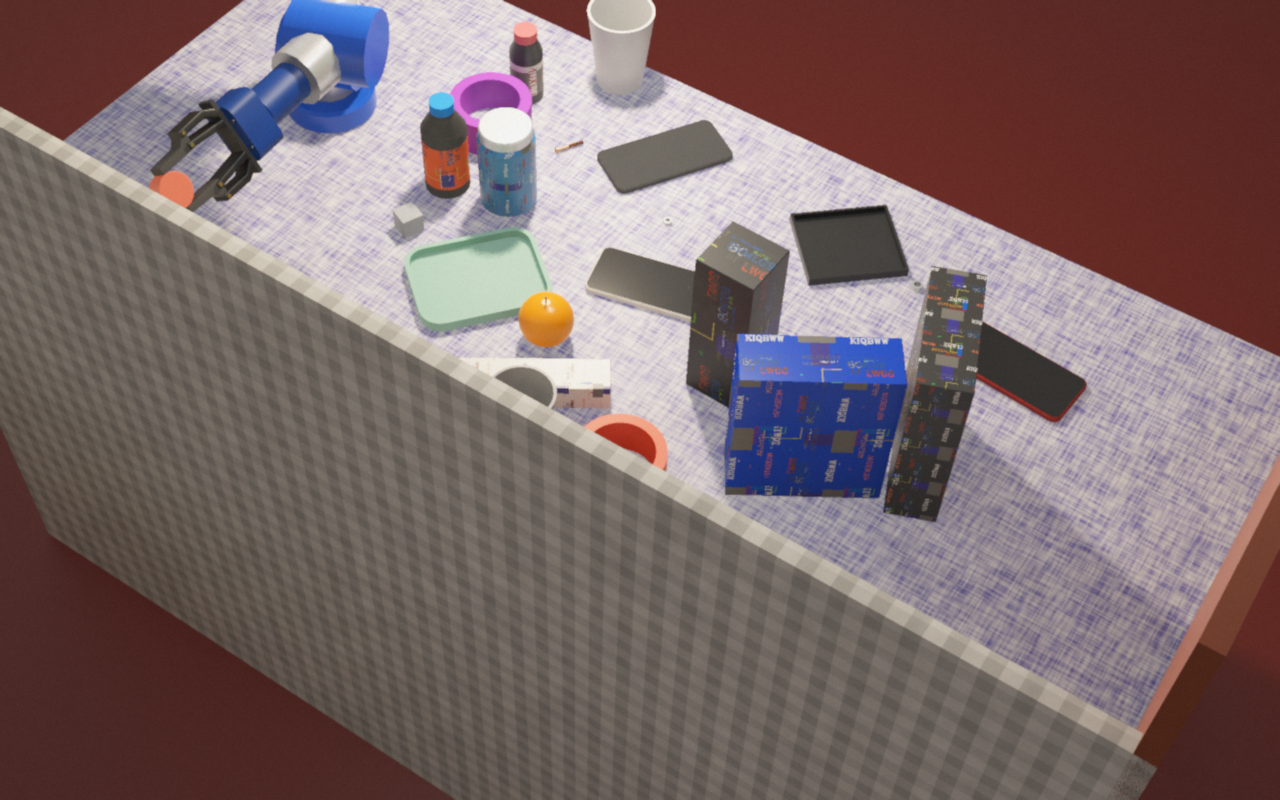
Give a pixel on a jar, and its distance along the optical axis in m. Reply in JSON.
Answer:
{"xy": [507, 162], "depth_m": 1.960}

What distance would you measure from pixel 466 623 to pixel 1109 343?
0.805 meters

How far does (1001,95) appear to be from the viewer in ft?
10.268

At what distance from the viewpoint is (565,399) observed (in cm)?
184.8

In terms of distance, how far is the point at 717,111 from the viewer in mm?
2166

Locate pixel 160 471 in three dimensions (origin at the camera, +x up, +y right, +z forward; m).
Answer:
(-0.087, -0.583, 2.035)

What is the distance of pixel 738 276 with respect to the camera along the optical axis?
1711mm

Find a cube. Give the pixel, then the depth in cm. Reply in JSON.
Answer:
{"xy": [408, 220], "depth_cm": 199.4}

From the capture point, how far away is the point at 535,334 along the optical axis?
187.7cm

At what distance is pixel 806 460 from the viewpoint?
68.61 inches

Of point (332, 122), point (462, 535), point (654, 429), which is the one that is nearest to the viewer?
point (462, 535)

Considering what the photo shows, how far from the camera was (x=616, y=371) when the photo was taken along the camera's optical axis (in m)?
1.895

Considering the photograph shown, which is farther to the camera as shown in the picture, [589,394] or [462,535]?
[589,394]

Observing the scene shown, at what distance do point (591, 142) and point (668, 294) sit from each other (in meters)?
0.279

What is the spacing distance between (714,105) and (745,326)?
20.64 inches

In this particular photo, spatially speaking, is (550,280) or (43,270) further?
(550,280)

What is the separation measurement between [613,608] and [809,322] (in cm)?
51.0

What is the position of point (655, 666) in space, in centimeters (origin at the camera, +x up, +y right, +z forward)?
(-25.9, 1.5, 162.4)

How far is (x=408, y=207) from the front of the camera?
2007 millimetres
